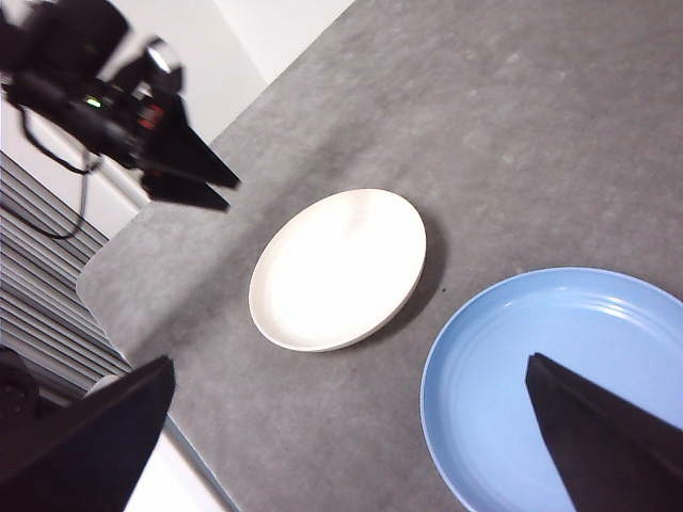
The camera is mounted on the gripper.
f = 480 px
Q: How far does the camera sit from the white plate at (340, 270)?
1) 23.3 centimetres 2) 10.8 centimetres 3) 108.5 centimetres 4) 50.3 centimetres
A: 4
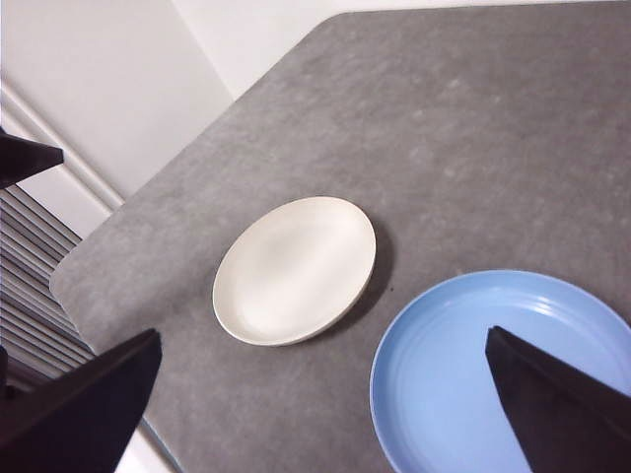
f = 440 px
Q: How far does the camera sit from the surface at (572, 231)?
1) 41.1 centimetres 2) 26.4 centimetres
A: 1
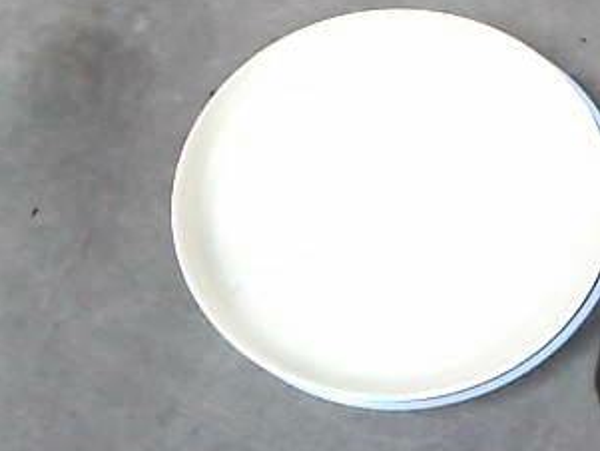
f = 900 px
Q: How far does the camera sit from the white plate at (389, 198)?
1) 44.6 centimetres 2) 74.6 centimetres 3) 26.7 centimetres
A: 1
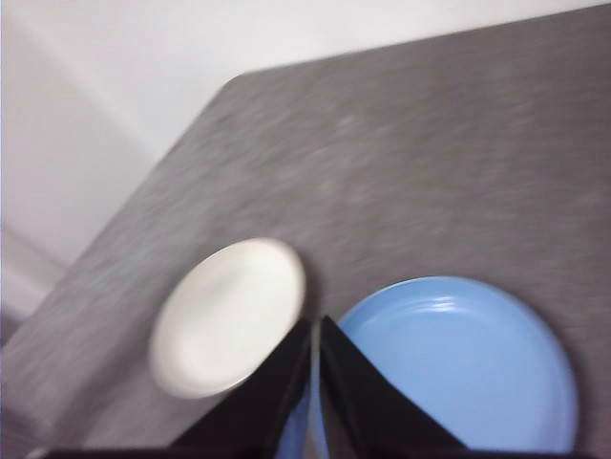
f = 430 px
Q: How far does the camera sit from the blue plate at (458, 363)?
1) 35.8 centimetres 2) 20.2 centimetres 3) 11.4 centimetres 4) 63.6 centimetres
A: 1
